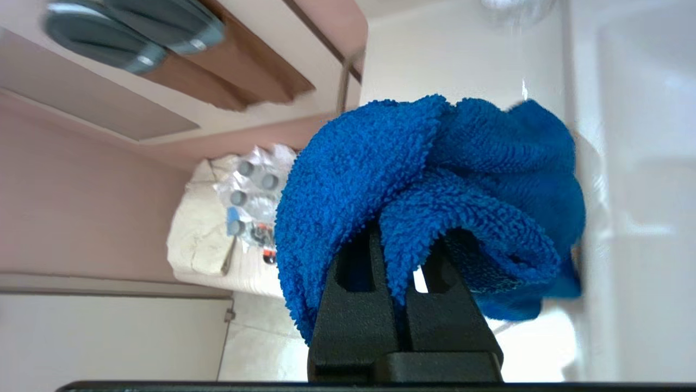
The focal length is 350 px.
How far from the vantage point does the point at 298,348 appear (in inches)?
49.52

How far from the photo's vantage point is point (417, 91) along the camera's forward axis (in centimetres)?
39.8

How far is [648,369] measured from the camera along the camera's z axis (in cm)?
23.4

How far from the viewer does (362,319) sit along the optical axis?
78mm
